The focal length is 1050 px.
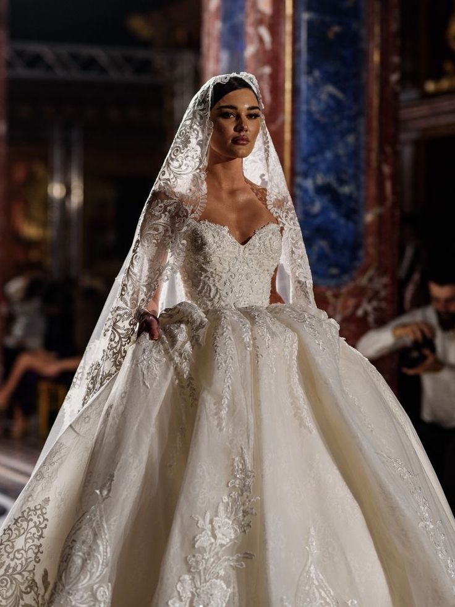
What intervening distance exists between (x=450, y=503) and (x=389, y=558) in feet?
4.99

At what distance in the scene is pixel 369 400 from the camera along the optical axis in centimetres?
352

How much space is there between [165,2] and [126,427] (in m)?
11.9

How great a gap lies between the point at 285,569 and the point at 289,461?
34 centimetres

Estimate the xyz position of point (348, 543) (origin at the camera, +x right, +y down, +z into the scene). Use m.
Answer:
(0.36, 0.71, 3.08)

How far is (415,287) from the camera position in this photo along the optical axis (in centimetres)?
577

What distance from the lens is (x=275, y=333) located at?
11.1ft

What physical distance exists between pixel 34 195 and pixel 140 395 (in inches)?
495

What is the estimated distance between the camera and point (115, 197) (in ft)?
51.8

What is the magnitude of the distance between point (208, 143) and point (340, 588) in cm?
159

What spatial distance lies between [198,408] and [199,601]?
1.91ft

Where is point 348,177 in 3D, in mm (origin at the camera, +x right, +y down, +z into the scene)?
(663, -685, 5707)

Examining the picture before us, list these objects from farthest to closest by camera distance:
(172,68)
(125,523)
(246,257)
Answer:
1. (172,68)
2. (246,257)
3. (125,523)

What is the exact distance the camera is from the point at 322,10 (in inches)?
220

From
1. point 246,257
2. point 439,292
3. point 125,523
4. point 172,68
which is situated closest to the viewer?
point 125,523

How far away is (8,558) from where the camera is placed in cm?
328

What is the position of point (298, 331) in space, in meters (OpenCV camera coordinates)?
(0.23, 0.09, 3.44)

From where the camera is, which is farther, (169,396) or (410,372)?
(410,372)

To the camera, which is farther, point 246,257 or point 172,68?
point 172,68

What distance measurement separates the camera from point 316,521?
311cm

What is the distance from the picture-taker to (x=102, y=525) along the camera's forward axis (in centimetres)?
303

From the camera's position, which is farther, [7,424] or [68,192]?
[68,192]

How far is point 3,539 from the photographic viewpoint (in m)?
3.31
